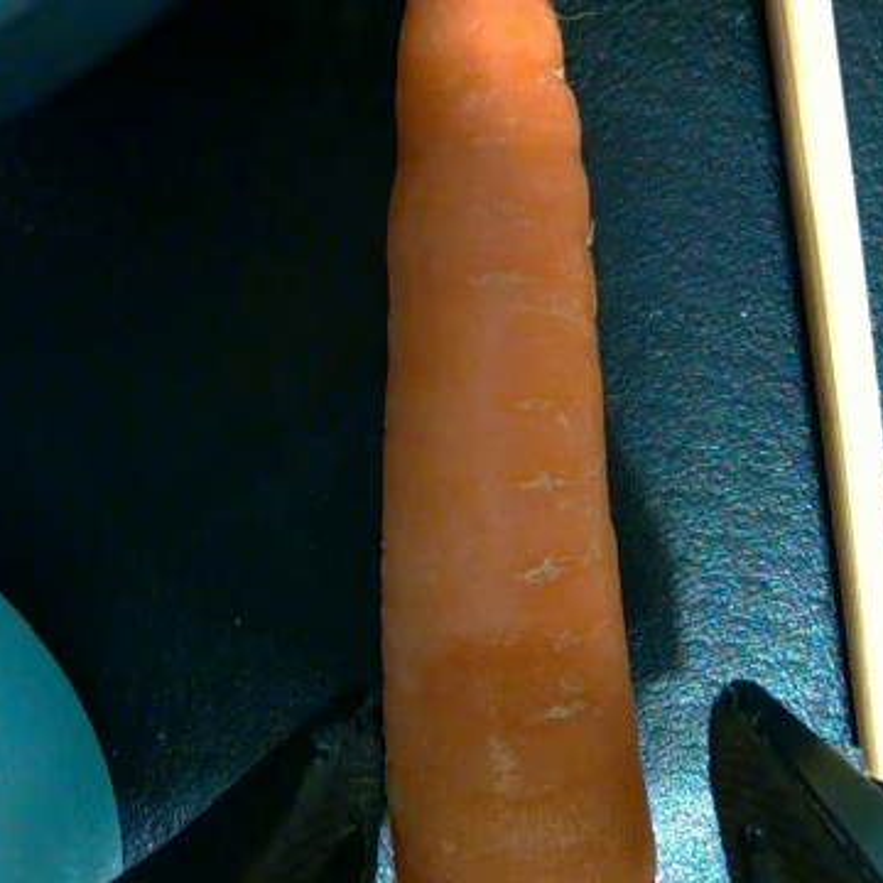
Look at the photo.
Decreasing the gripper's distance from the thin wooden chopstick located at [803, 38] requires a lateral move to the right.
The thin wooden chopstick located at [803, 38] is the target; the vertical direction the orange carrot located at [513, 773] needs to travel in the image is up.
In this photo, the way the orange carrot located at [513, 773] must go, left or right, to reach the thin wooden chopstick located at [803, 38] is right.
